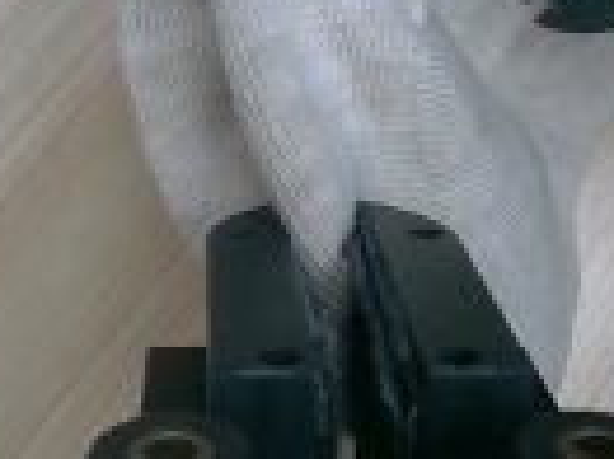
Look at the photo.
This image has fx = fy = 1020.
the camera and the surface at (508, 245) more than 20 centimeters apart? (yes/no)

No

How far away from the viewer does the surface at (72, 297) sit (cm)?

The depth is 15.0 centimeters.

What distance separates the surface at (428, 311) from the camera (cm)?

Roughly 9.0 centimeters.

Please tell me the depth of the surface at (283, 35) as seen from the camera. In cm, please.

It's about 11.4 centimeters away.

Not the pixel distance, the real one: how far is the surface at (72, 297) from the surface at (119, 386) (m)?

The distance is about 0.015 meters.

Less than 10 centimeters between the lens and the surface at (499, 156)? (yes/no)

No

